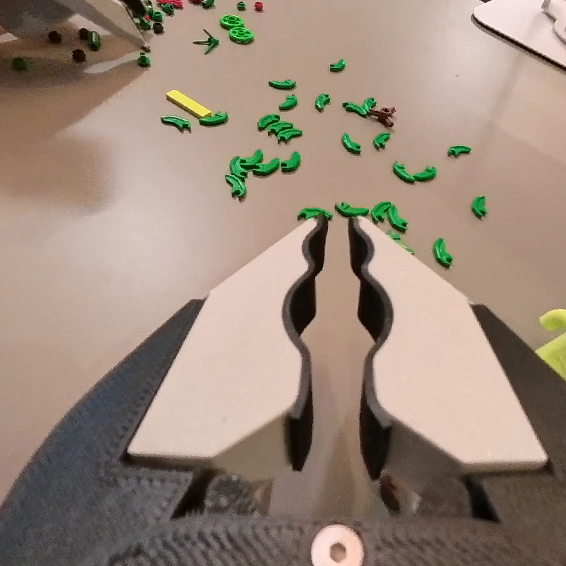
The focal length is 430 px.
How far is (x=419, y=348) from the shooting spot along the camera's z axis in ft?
0.264

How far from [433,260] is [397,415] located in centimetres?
17.1

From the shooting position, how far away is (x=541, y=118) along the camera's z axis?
311mm

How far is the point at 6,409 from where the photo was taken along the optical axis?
0.173 metres

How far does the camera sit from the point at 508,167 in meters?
0.274

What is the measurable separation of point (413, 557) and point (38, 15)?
337 mm

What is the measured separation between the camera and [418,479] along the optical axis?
7.0 cm

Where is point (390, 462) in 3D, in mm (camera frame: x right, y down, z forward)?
(20, 31, 75)

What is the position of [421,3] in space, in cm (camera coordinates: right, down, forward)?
(14.9, -29.1, 41.0)

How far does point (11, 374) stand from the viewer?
180 mm

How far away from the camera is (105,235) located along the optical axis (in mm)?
219

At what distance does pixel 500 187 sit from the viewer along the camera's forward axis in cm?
26.2

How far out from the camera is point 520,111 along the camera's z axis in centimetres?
31.5

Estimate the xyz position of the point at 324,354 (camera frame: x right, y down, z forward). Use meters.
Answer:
(0.022, 0.031, 0.190)
